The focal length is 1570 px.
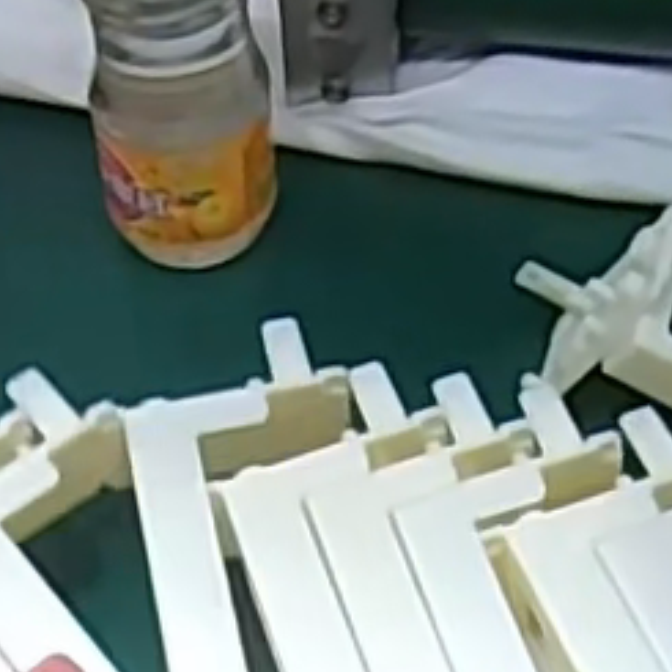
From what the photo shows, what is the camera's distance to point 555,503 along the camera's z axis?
0.45 meters

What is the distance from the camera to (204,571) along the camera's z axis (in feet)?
1.42

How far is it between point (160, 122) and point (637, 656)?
229 millimetres

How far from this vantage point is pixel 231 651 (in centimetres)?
42.0

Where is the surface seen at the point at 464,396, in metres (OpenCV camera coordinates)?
(0.038, 0.018, 0.463)

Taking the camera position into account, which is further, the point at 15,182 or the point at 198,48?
the point at 15,182

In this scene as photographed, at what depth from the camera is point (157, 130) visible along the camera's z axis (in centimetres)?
51.5

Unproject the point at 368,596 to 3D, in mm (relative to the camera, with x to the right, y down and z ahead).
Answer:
(9, 71, 428)

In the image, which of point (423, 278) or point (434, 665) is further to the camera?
point (423, 278)

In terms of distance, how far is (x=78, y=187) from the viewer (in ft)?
1.91

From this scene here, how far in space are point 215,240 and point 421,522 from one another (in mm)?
147

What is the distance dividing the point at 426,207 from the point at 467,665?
20.5cm

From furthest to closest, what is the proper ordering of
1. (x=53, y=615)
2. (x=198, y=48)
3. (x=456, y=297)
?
(x=456, y=297) > (x=198, y=48) > (x=53, y=615)

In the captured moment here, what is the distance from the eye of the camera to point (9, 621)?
40.7 cm

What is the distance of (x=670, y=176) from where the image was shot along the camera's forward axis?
21.95 inches

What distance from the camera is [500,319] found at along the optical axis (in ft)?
1.80

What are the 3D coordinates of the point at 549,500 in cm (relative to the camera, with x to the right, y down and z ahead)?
(6.0, 4.7, 44.6)

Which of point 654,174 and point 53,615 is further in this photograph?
point 654,174

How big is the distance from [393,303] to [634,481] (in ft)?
0.45

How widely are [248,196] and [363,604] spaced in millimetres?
168

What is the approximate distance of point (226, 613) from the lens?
427mm

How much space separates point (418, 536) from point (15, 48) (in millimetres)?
281

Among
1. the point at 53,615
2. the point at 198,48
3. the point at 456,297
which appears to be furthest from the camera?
the point at 456,297
